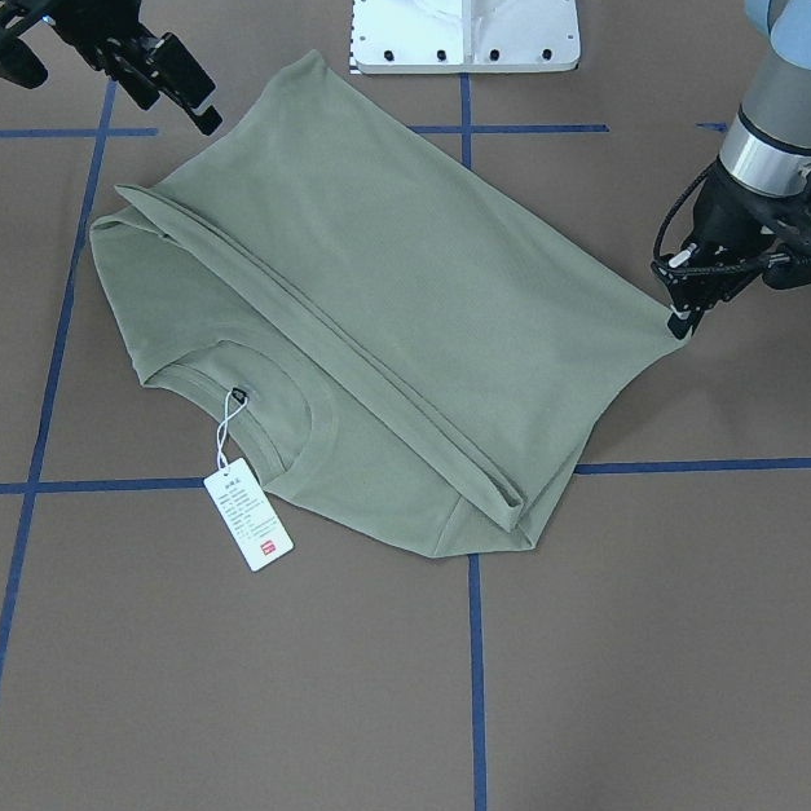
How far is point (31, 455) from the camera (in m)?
0.82
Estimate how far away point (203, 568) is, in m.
0.79
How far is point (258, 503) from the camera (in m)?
0.81
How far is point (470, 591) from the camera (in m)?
0.79
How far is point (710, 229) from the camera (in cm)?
73.6
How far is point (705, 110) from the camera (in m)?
1.02
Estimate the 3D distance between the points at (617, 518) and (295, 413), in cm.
31.8
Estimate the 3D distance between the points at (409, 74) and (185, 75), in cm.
33.5
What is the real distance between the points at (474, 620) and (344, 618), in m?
0.11
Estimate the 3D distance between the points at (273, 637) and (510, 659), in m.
0.20
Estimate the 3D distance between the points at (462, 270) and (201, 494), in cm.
32.7
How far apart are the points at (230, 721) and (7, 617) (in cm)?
21.6
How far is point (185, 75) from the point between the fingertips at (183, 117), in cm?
10.7
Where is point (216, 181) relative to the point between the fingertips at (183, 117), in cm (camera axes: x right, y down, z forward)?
-0.7, 3.9, 10.9
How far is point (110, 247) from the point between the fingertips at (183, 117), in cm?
16.8
